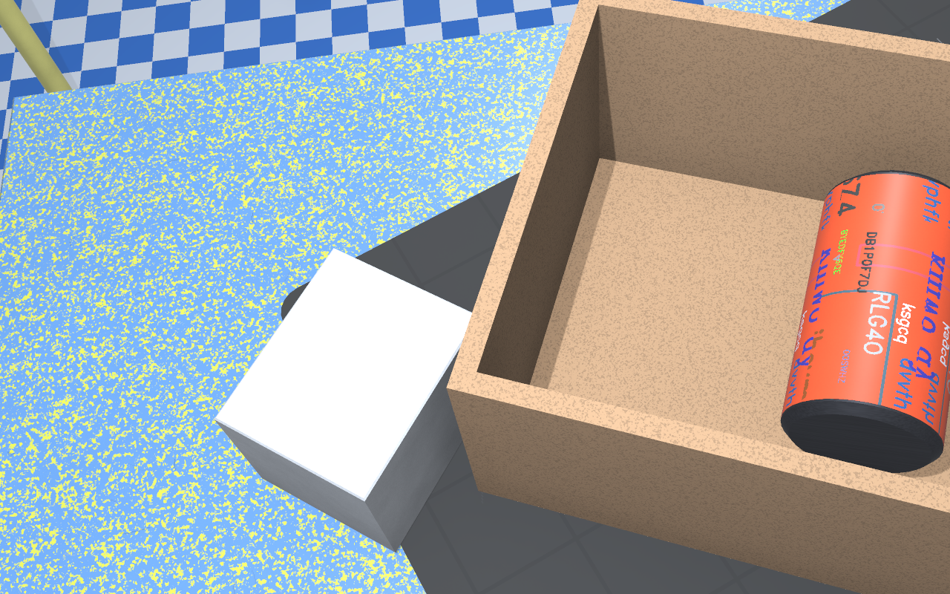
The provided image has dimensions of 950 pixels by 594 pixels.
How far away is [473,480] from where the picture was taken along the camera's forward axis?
0.53 m

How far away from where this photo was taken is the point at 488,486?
51.2 cm

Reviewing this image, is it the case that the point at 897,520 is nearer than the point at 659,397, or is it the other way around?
the point at 897,520

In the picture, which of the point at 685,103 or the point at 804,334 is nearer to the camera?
the point at 804,334

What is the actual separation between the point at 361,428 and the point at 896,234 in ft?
0.80

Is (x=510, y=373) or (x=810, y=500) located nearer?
(x=810, y=500)

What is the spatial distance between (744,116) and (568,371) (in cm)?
14.6

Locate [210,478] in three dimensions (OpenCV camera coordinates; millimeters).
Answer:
(-127, 87, 541)

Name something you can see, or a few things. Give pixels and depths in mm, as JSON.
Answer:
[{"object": "can", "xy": [876, 326], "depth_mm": 467}]

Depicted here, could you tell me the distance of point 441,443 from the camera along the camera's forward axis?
0.51 m

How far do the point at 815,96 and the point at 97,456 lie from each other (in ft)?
1.25

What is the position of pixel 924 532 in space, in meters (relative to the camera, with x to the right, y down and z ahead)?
(0.159, 0.083, 0.399)

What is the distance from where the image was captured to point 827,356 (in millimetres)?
471

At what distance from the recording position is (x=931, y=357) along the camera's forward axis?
46.4cm

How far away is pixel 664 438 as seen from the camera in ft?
1.31

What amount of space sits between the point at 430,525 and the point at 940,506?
0.23 m

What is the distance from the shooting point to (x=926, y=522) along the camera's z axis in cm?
39.1

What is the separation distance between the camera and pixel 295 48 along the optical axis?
5.170 feet
